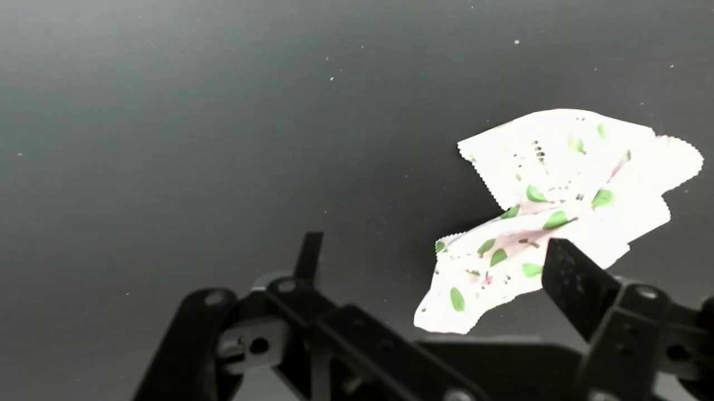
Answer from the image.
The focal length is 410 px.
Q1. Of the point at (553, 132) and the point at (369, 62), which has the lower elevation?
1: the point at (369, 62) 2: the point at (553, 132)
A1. 1

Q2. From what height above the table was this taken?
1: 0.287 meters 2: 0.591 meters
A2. 1

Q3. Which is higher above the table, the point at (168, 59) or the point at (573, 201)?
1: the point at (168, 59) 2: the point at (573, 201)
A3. 2

